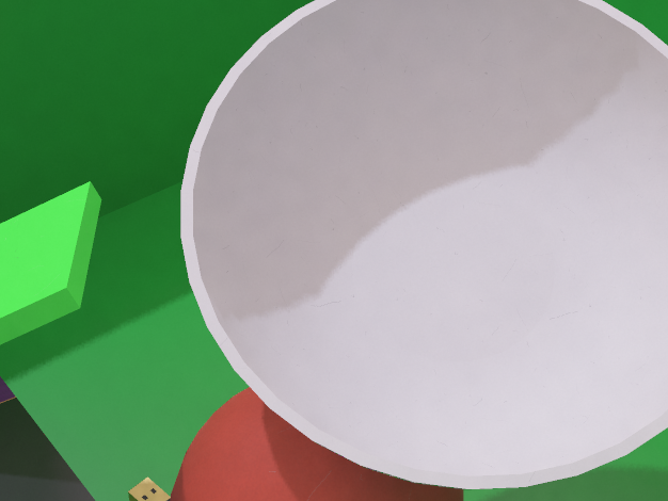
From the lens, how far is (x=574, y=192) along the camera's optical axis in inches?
13.54

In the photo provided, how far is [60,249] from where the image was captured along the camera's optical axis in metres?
0.309

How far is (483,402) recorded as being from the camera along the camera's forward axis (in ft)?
1.048

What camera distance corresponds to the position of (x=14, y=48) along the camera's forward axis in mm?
417

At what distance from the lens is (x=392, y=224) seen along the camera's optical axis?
342 mm

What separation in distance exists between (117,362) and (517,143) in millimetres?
169

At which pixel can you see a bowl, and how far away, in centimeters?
[445,232], 34.1 centimeters

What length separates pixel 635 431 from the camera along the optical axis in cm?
28.0

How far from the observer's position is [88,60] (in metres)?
0.440

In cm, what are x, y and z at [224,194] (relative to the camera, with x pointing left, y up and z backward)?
(2.9, 1.5, -31.9)

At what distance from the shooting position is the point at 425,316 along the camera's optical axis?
0.331m

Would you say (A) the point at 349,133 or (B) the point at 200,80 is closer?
(A) the point at 349,133

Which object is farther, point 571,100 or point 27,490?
point 571,100

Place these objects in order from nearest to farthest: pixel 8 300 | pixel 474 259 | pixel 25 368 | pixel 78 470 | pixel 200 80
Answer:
1. pixel 8 300
2. pixel 474 259
3. pixel 78 470
4. pixel 25 368
5. pixel 200 80

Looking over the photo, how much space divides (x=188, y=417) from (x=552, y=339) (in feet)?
0.466

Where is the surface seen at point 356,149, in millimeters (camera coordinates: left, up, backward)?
(-7, 29, -347)

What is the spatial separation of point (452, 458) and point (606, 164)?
0.099m

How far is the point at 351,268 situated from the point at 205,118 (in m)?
0.061
